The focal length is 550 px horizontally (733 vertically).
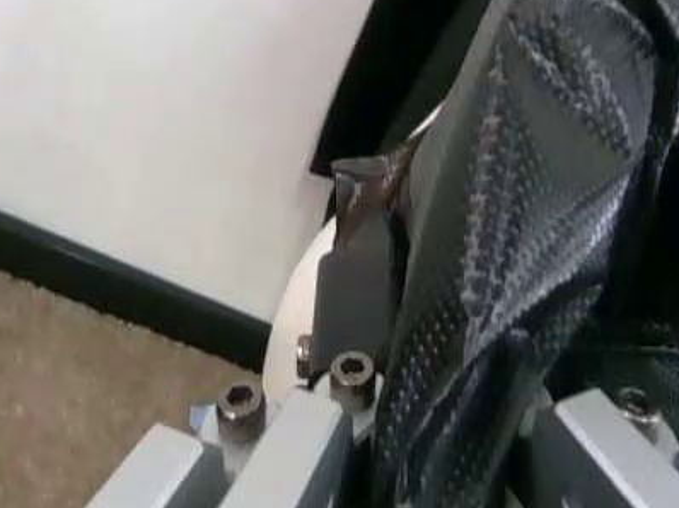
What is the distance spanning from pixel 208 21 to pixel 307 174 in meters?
0.119

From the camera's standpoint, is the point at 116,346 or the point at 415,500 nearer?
the point at 415,500

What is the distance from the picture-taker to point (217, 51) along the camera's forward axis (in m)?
0.385

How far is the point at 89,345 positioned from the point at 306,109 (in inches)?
9.95

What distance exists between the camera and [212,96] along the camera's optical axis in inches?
15.91

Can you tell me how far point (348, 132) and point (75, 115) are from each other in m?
0.203

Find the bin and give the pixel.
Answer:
(560, 184)

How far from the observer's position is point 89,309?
0.504m

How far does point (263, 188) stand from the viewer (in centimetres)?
45.0

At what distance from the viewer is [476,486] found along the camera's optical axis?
86 mm

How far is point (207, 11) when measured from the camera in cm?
36.9

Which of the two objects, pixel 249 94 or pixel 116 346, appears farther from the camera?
pixel 116 346

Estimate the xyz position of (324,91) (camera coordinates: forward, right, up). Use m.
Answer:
(0.404, -0.010, 0.090)

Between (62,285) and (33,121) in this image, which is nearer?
(33,121)

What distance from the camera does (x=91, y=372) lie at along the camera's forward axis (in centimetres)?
47.9

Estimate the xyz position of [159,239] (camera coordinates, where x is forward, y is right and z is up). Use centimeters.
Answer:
(47.6, -15.4, 0.9)

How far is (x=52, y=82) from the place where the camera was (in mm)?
395

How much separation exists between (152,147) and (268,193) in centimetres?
9.3
